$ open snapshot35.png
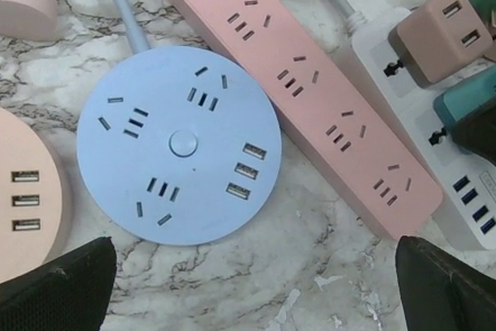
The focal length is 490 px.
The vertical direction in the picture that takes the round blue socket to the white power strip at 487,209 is down.
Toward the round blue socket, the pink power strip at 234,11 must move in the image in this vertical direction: down.
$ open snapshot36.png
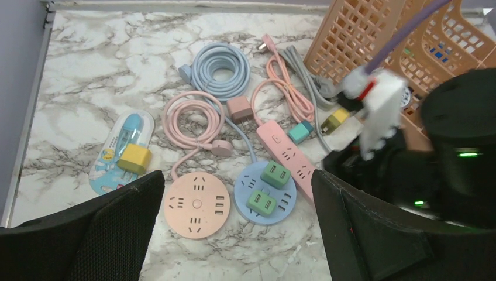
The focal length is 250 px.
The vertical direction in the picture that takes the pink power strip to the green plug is down.
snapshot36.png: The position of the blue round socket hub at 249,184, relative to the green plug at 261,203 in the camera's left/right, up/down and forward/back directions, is 0.019 meters to the left, 0.020 meters up and 0.055 meters forward.
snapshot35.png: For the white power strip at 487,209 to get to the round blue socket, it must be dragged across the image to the left.
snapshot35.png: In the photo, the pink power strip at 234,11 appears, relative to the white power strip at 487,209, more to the left.
